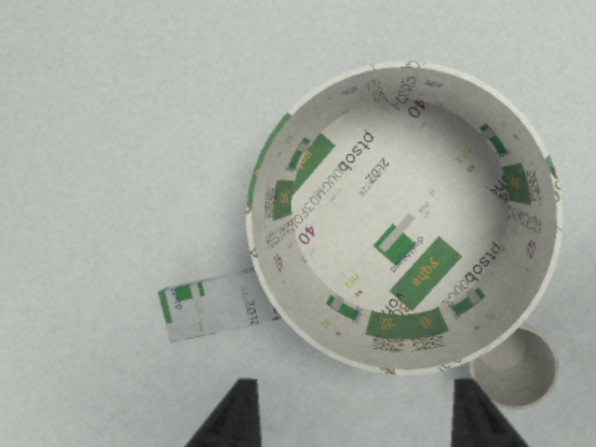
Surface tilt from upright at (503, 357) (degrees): 90
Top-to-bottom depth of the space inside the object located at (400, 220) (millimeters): 101
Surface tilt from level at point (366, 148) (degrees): 0
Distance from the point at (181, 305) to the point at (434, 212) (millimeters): 212
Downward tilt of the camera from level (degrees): 78
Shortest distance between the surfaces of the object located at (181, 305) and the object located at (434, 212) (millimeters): 22
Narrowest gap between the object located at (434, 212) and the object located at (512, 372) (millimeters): 12
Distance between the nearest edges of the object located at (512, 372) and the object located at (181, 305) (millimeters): 144
